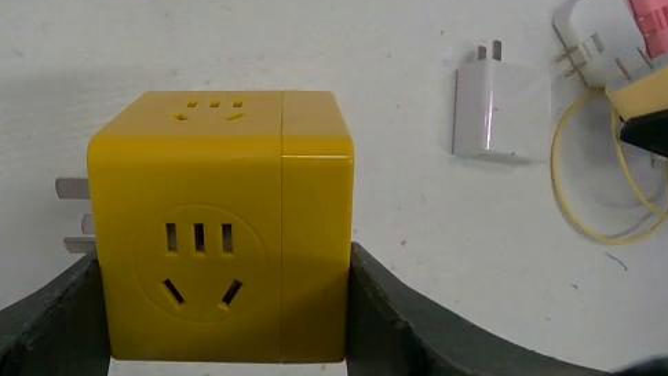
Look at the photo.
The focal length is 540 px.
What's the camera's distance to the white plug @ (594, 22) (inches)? 14.4in.
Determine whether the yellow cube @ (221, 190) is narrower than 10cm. Yes.
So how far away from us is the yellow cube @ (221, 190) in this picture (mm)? 114mm.
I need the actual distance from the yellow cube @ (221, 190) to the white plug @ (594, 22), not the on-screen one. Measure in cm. 36.1cm.
